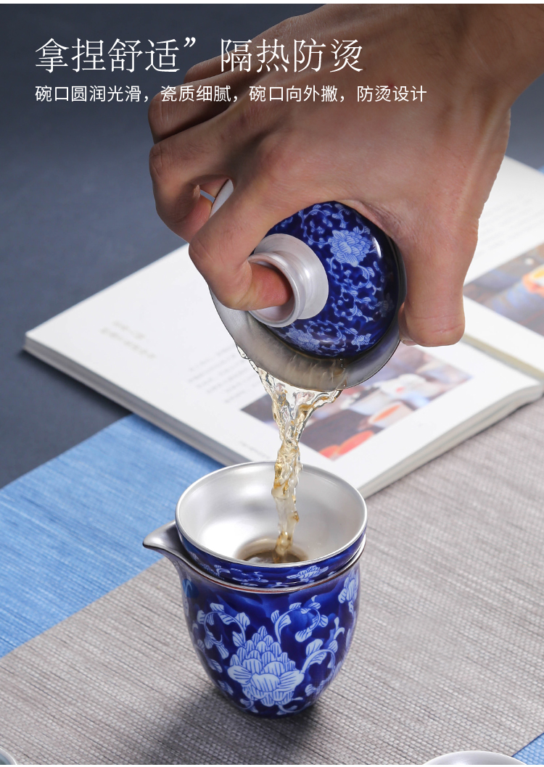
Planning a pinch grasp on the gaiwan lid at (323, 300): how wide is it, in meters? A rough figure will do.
Probably around 0.08 meters.
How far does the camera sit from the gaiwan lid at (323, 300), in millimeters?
Roughly 575 millimeters from the viewpoint.
